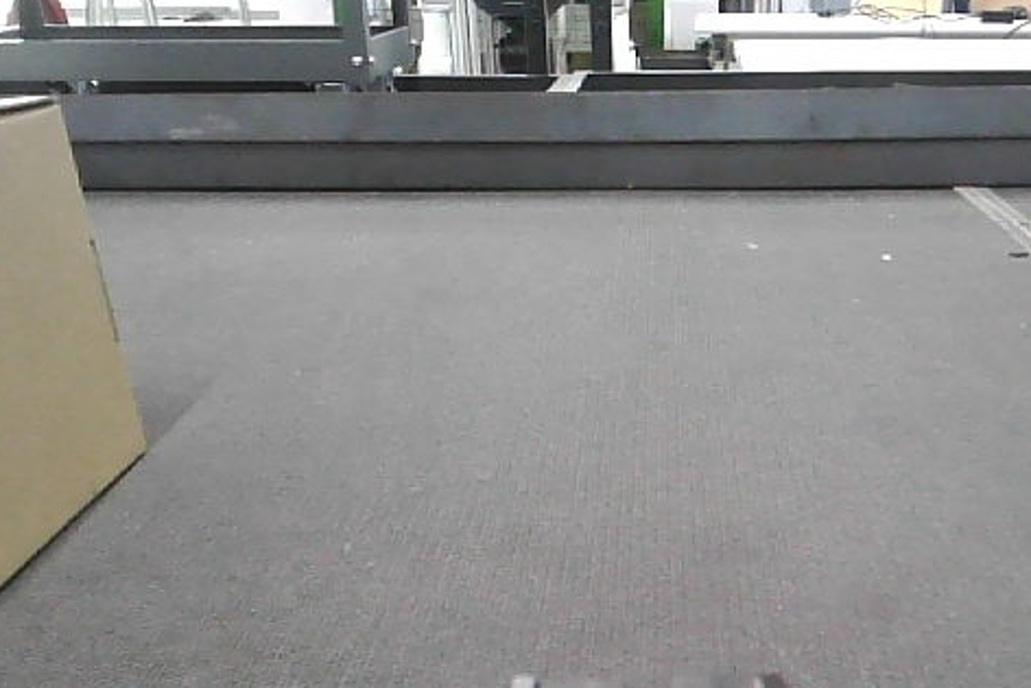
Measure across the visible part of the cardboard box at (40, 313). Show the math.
Actual size: about 17.2 cm
Endpoints: (40, 101), (40, 547)
Apparent size = 547 - 101 = 446 px
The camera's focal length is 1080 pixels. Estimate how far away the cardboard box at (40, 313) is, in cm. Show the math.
Depth = focal length * actual size / apparent size = 1080 * 17.2 / 446 = 41.7 cm
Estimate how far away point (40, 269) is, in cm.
41.8
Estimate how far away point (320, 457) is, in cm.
49.2
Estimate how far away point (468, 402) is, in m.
0.547
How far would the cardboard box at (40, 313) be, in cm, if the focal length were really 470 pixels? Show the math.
Depth = focal length * actual size / apparent size = 470 * 17.2 / 446 = 18.1 cm
